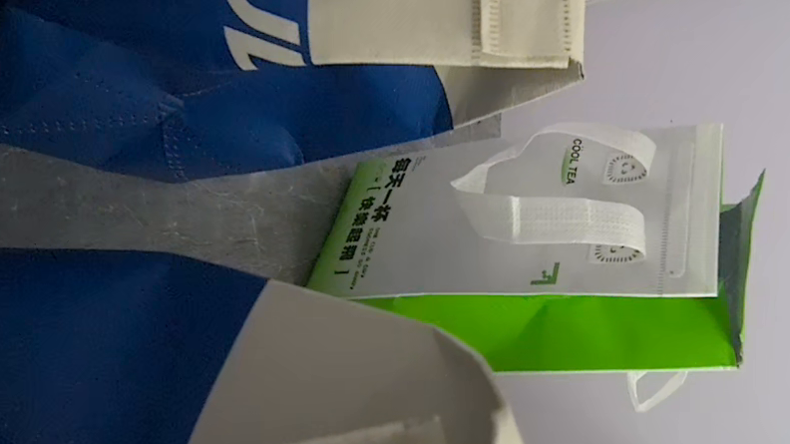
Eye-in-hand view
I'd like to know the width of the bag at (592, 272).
Just about 0.149 m.
